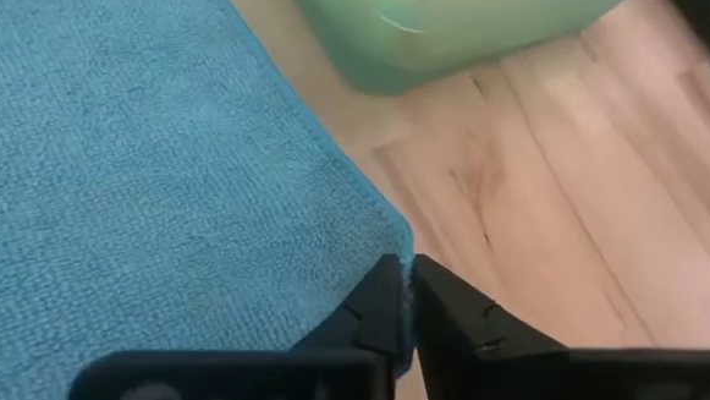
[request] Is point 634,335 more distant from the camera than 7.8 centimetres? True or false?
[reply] true
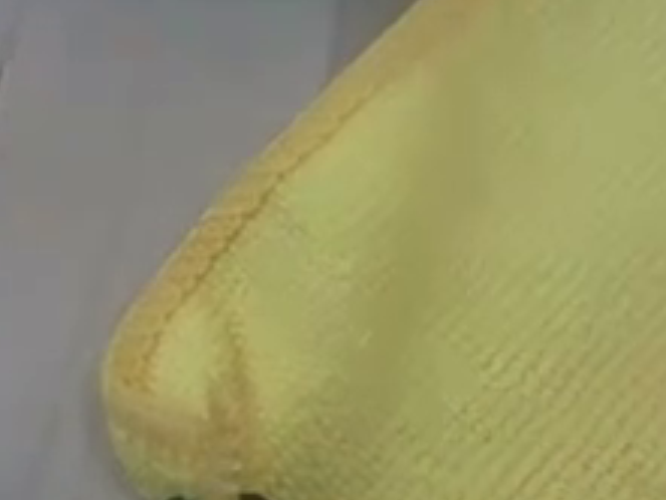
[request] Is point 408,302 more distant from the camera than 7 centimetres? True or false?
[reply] true
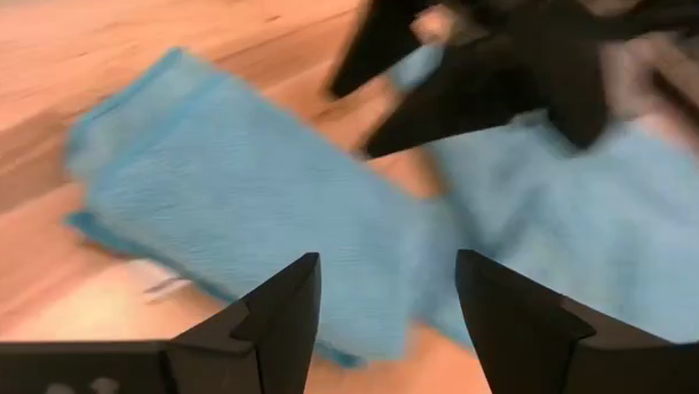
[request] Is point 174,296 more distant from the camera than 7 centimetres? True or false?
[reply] true
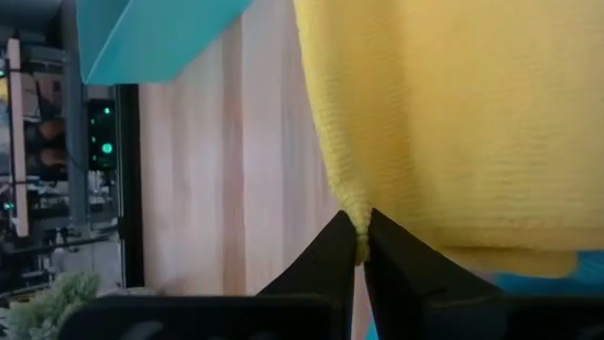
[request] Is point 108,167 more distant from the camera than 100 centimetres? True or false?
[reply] true
